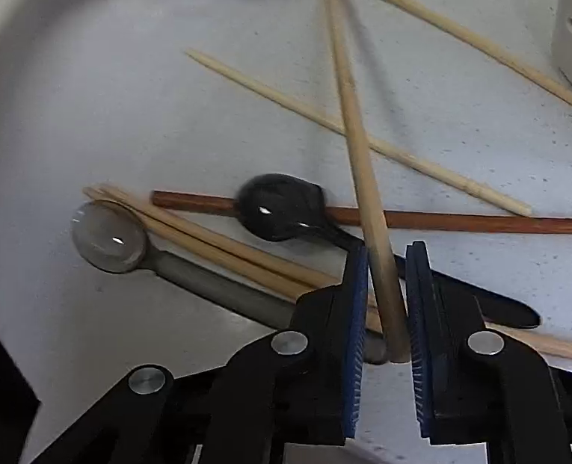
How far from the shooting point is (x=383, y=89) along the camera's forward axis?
189mm

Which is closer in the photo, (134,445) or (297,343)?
(134,445)

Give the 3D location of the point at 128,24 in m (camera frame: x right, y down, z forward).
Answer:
(-0.115, -0.136, 0.283)

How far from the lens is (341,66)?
0.640 feet

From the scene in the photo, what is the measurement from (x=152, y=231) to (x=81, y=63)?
16.4 cm

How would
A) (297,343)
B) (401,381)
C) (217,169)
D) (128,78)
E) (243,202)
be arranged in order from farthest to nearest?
(128,78) → (217,169) → (243,202) → (401,381) → (297,343)

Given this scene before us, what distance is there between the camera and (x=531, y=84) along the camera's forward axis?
0.537 feet

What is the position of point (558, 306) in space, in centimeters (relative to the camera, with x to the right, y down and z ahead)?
(9.0, 2.9, 13.6)

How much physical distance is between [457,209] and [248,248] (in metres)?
0.082

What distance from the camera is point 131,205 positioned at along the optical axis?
0.217m

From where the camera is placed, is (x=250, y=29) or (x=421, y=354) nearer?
(x=421, y=354)

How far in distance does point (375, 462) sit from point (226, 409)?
0.315 feet

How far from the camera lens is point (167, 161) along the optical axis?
0.727 ft

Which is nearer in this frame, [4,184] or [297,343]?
[297,343]

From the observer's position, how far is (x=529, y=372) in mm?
66

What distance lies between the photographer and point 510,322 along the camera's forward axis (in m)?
0.138

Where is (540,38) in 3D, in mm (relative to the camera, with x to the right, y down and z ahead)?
(112, -84, 168)

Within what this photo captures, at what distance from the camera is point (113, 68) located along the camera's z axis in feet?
0.883

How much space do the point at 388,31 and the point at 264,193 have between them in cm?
9.9

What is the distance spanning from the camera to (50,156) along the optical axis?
26.3 centimetres

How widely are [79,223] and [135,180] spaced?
0.121ft

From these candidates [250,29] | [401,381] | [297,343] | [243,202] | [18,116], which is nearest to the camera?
[297,343]

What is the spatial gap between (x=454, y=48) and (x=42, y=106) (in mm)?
275
